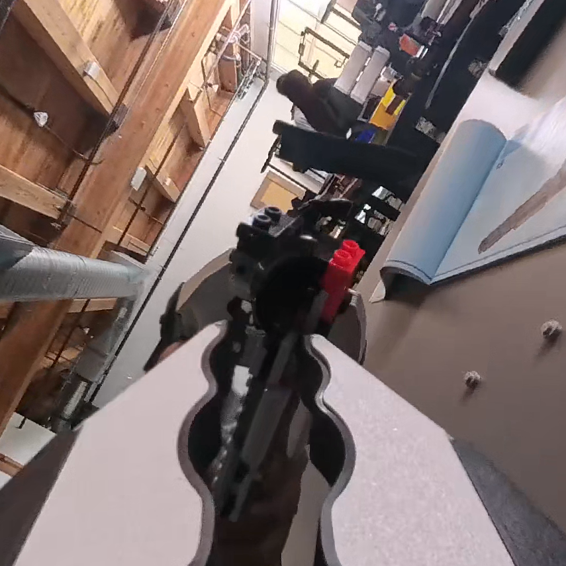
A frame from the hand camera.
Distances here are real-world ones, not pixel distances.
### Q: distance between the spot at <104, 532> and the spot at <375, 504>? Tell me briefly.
Straight line: 40 millimeters.

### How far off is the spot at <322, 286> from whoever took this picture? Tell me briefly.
153 millimeters or so.

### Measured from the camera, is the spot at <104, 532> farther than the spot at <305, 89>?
No.

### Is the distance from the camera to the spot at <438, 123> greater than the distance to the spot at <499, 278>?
Yes.

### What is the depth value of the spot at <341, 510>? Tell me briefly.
76 millimeters.

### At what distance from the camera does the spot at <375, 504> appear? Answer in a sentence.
The depth is 77 millimeters.

